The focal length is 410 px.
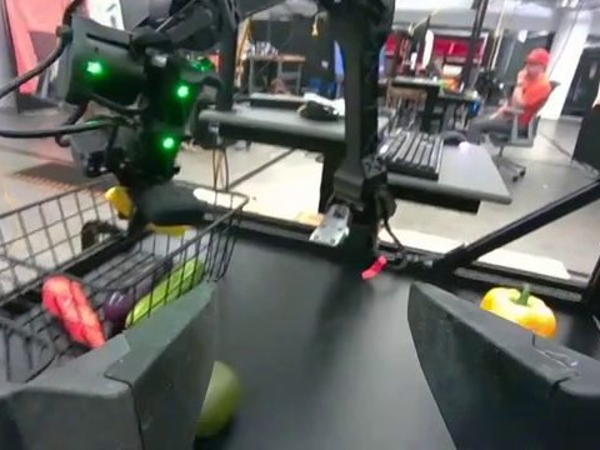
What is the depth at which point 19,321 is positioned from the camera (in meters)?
0.458

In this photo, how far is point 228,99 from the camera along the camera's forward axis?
44.03 inches

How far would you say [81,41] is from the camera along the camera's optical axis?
1.077 ft

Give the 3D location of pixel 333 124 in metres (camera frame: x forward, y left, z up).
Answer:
(1.104, -0.088, 0.272)

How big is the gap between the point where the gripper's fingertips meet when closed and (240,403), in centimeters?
32.6

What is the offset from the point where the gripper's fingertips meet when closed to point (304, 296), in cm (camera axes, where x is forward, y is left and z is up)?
(46.6, -0.1, -8.2)

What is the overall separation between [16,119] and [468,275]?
5.918 meters

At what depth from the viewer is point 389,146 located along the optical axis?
111.7cm

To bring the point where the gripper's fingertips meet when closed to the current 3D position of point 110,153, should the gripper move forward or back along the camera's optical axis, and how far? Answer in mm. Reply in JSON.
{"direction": "forward", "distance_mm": 269}

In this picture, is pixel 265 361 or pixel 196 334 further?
pixel 265 361

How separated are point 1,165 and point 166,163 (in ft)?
13.615

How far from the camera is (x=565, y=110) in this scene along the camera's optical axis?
179.85 inches

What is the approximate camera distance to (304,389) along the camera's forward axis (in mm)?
417

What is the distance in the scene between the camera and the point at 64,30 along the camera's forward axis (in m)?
0.332

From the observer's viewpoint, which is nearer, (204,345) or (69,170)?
(204,345)

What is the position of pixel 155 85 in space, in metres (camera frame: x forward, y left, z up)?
(0.381, 0.139, 0.134)

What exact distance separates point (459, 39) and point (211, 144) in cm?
352.4

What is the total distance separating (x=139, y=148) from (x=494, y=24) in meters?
4.579

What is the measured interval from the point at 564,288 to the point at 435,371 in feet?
2.185

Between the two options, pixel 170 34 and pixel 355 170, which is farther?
pixel 355 170

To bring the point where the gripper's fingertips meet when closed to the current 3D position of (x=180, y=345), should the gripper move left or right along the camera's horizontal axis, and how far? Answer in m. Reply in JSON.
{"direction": "left", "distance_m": 0.027}

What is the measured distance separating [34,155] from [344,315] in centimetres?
448.6

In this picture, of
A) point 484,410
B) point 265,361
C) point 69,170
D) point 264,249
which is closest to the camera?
point 484,410

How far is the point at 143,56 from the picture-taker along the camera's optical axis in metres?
0.366

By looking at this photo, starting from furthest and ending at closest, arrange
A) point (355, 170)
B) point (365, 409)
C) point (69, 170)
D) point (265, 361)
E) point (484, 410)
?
point (69, 170), point (355, 170), point (265, 361), point (365, 409), point (484, 410)

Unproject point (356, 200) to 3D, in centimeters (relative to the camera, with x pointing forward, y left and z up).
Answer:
(61.6, -8.5, 3.6)

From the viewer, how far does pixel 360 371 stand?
1.475 ft
